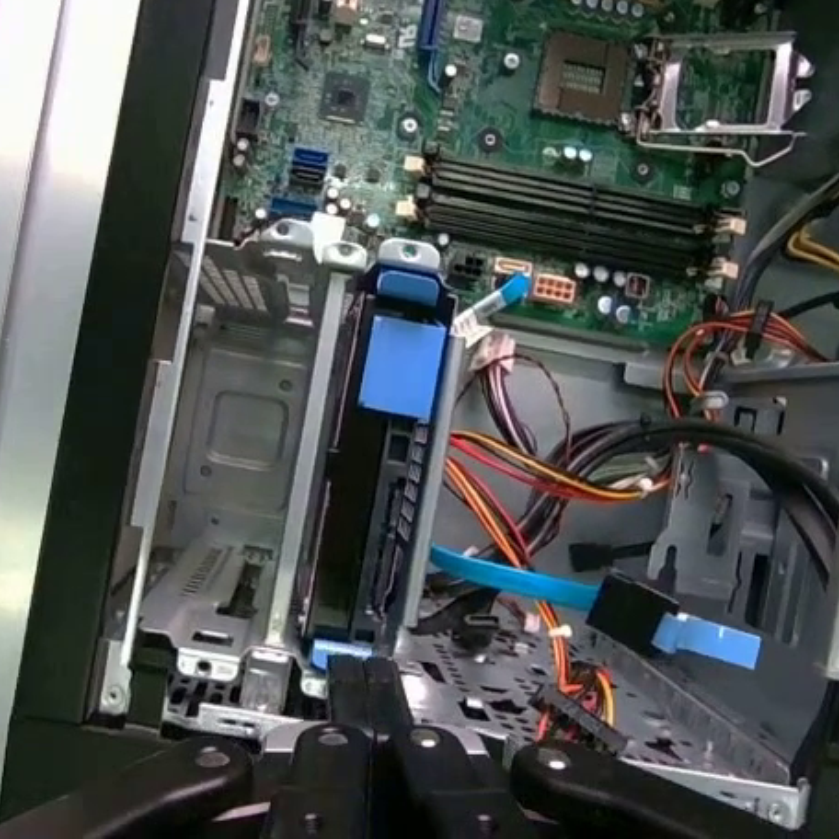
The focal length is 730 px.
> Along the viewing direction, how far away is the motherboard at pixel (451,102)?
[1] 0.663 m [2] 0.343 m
[2]
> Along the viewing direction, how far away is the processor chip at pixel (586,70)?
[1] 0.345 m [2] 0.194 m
[1]
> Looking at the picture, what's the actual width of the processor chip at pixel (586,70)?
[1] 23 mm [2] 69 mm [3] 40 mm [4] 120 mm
[3]
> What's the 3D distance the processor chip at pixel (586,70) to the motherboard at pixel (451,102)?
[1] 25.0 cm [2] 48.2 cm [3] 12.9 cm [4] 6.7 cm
[4]
